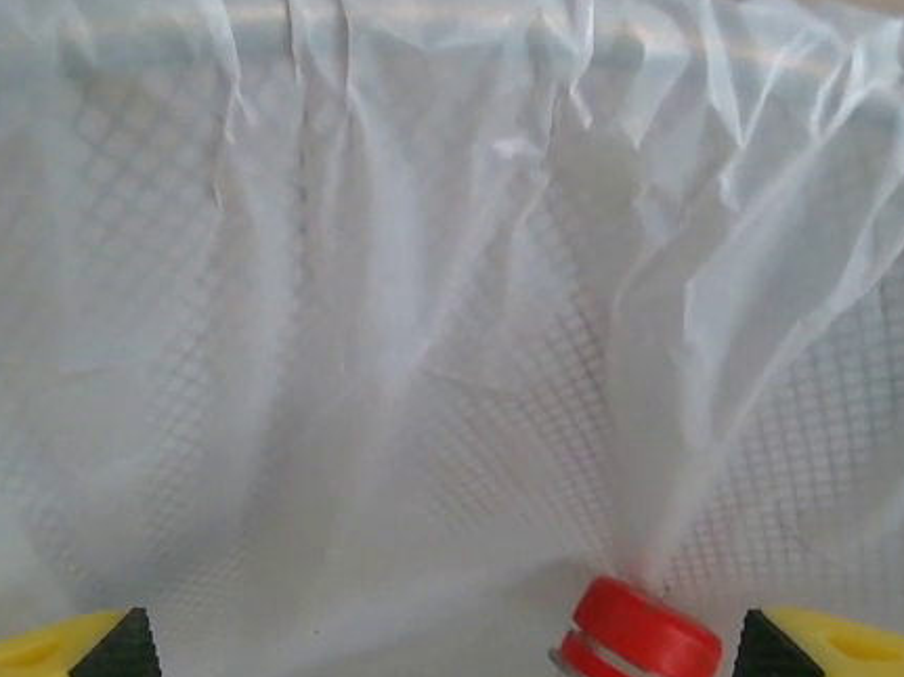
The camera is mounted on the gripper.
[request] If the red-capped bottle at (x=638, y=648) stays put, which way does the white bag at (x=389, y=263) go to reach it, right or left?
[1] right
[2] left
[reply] 1
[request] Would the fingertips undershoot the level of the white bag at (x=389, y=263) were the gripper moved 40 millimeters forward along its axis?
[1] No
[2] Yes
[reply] 1
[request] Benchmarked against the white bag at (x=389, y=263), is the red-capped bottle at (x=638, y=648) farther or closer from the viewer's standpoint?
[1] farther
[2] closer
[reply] 1
